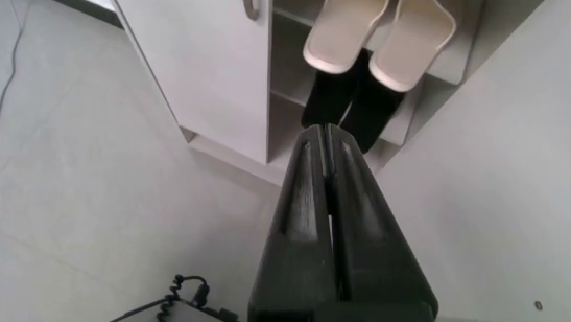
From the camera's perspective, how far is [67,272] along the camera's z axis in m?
1.055

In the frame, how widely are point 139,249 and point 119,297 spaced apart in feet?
0.477

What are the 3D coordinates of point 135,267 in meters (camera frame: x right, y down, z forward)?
(-0.462, 0.325, 1.060)

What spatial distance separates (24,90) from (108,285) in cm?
78.4

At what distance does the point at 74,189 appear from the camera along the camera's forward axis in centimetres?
112.8

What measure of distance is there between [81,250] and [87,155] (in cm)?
31.1

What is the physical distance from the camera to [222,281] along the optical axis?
104.9 centimetres

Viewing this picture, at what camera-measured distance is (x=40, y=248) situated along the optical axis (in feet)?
3.539

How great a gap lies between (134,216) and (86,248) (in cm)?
16.7

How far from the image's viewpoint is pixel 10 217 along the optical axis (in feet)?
3.625

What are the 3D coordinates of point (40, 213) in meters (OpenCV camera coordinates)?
(-0.785, 0.168, 1.108)

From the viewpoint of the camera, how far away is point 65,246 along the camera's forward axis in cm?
107.9

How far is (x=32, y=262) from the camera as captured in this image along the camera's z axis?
41.94 inches

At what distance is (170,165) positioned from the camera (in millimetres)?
1144
